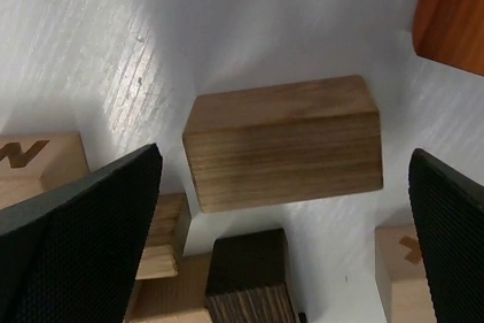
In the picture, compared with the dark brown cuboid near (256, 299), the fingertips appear higher.
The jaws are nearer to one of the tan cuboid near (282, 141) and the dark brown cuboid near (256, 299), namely the tan cuboid.
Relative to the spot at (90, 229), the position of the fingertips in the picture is higher.
